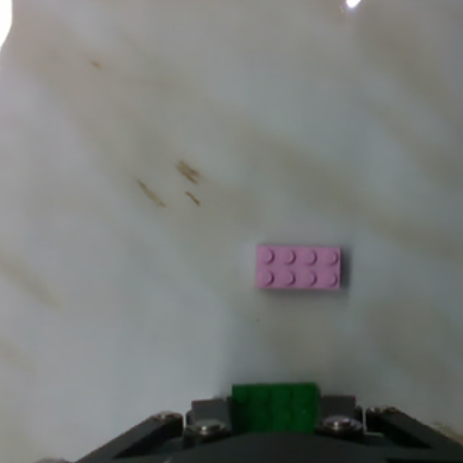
Q1. Tell me the actual length of the pink brick at (299, 267). (in cm)
A1. It comes to about 3.2cm.

Q2. Quick check: width of the pink brick at (299, 267), in cm?
A2. 1.6cm or so.

Q3. Find the distance between the pink brick at (299, 267) and the table at (144, 119). (in cm)
A3. 8.3cm

